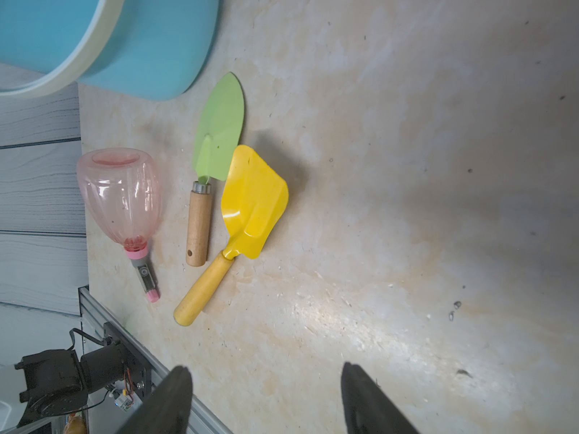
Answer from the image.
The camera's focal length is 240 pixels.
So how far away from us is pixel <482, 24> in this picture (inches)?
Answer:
5.3 in
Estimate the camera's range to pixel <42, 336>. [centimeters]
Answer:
52.0 cm
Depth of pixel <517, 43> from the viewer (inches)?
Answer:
5.0 in
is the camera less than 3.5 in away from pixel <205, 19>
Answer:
no
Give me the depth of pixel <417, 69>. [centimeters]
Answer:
14.9 cm
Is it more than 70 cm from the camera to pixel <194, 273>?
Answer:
no
